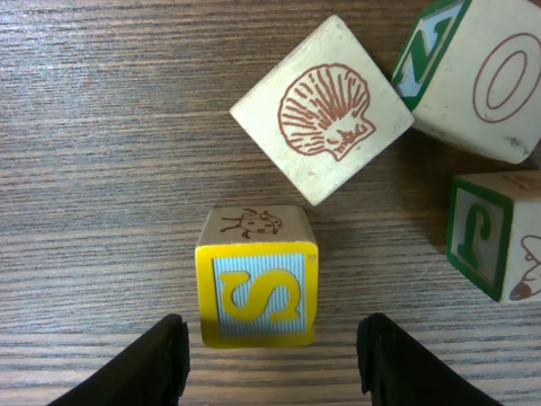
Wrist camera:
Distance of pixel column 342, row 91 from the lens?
7.8 cm.
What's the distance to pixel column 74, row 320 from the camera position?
12.6 cm.
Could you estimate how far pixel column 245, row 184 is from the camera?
11.4 cm.
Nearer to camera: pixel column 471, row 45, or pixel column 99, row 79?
Pixel column 471, row 45.
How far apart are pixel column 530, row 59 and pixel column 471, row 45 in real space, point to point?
1.4 cm.
